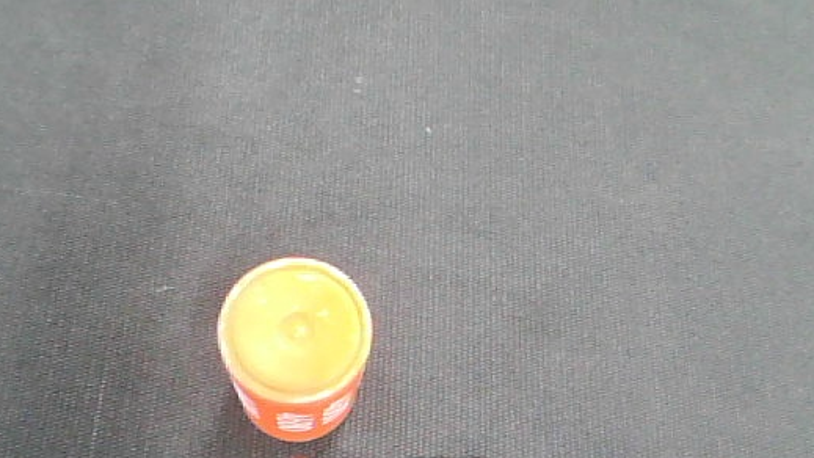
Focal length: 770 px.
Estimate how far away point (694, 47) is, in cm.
36.0
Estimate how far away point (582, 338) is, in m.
0.31
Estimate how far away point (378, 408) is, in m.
0.30
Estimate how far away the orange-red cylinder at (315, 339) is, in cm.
22.1
